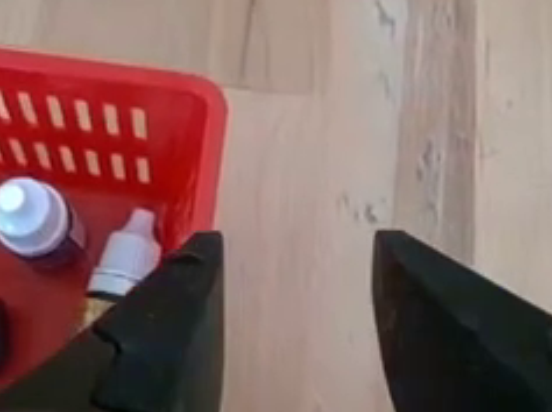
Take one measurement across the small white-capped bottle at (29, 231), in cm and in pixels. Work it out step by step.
Physical size ≈ 1.7 cm
Endpoints: (11, 250), (62, 199)
Size in pixels = sqrt((62 - 11)^2 + (250 - 199)^2) = 72 px
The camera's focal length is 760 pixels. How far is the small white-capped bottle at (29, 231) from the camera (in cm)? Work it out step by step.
Depth = focal length * physical size / size in pixels = 760 * 1.7 / 72 = 17.9 cm
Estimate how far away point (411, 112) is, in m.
0.230
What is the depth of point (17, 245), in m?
0.180
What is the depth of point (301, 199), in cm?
22.0
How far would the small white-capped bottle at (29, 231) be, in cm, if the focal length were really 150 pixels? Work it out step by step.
Depth = focal length * physical size / size in pixels = 150 * 1.7 / 72 = 3.5 cm
